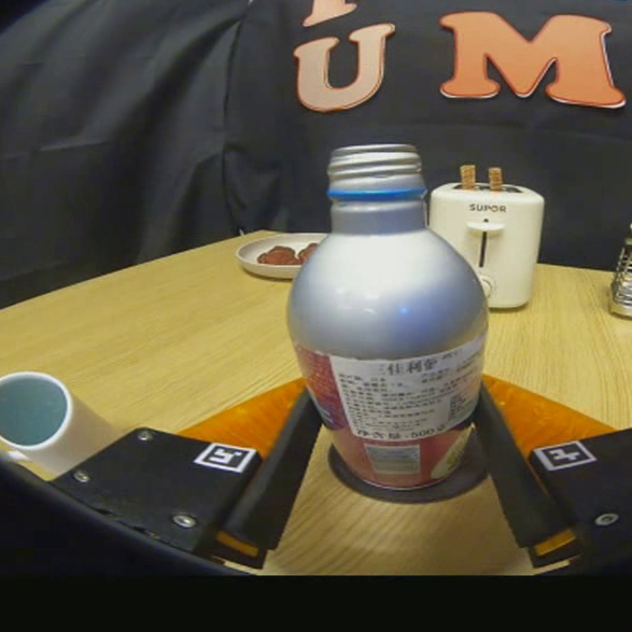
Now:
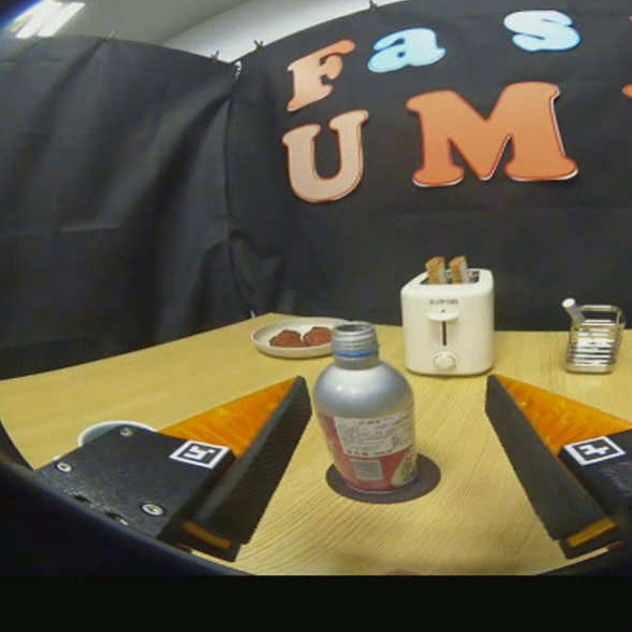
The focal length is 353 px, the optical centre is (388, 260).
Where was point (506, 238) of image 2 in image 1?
[538, 161]
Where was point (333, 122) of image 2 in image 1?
[354, 34]
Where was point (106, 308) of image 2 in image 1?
[84, 230]
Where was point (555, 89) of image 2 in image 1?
[606, 26]
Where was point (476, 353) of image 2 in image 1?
[517, 280]
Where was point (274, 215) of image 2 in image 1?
[275, 127]
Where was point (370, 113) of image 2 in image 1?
[398, 27]
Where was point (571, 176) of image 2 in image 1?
[618, 105]
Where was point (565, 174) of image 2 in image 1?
[612, 104]
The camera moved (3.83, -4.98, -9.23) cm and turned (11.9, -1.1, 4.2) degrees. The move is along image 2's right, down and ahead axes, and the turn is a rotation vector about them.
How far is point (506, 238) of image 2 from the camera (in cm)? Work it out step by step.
In image 1: (538, 161)
Lens distortion: too large to triangulate
Depth by eye ≈ 76.1 cm
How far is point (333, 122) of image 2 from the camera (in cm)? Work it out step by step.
In image 1: (354, 34)
Lens distortion: too large to triangulate
Depth by eye ≈ 93.5 cm
